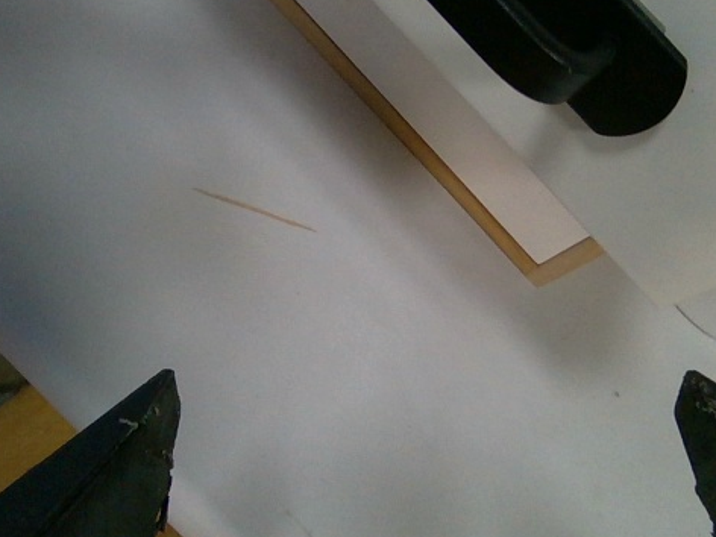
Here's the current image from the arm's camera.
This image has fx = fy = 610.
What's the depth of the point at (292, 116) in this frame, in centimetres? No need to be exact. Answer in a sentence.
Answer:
The point at (292, 116) lies at roughly 32 cm from the camera.
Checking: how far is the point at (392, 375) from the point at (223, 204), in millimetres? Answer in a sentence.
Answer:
The point at (392, 375) and the point at (223, 204) are 108 mm apart.
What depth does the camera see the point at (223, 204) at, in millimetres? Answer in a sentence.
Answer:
The estimated depth of the point at (223, 204) from the camera is 272 mm.
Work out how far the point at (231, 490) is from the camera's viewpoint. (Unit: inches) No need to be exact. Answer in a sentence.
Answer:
The estimated depth of the point at (231, 490) from the camera is 9 in.
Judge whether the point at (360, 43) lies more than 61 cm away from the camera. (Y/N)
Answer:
N.
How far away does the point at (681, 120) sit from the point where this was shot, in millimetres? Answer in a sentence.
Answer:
The point at (681, 120) is at a depth of 150 mm.
